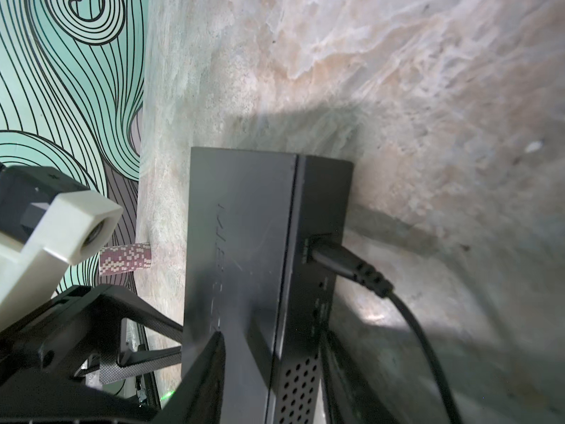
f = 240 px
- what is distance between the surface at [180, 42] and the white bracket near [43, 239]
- 21.5 centimetres
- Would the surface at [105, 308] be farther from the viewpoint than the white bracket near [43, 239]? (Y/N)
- Y
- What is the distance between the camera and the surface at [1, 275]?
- 11.3 centimetres
